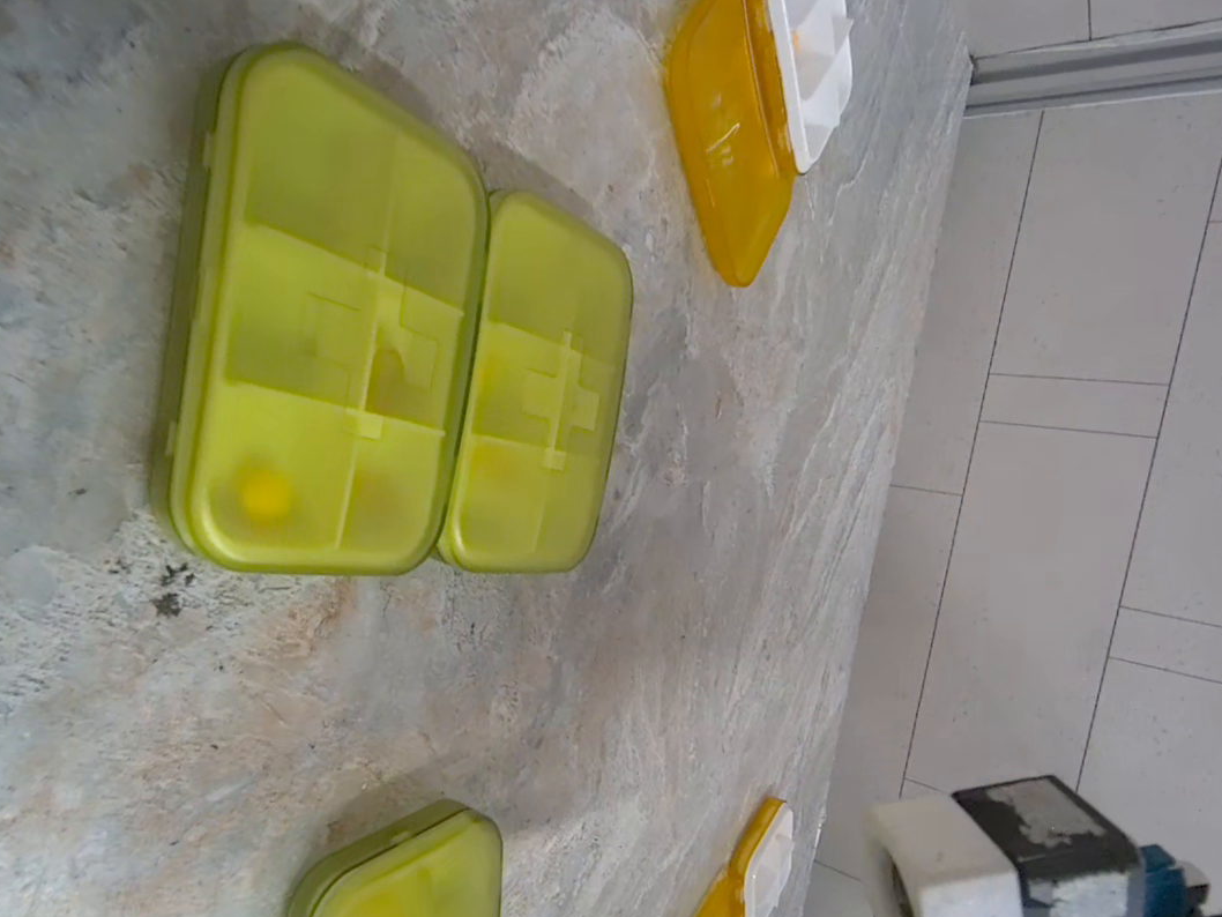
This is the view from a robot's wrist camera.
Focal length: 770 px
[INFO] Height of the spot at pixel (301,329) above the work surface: 1.9 cm
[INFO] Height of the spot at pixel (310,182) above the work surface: 1.9 cm
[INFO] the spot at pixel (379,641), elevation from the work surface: 0.0 cm
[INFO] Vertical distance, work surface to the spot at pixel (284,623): 0.0 cm
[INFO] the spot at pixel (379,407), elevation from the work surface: 2.0 cm
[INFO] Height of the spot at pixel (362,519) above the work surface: 2.0 cm
